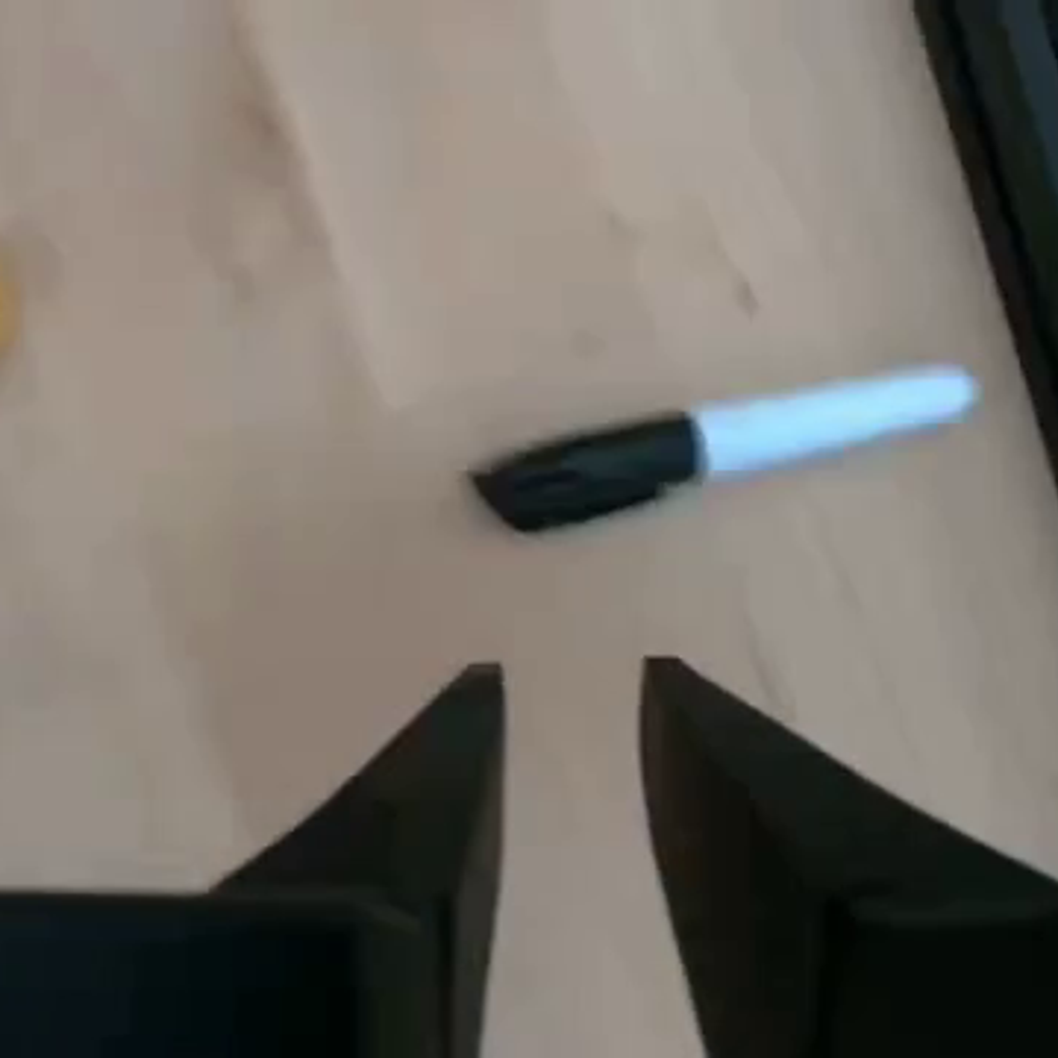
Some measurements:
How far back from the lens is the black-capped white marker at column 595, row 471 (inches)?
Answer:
5.9 in
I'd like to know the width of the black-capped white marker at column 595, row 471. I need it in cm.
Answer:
1.3 cm
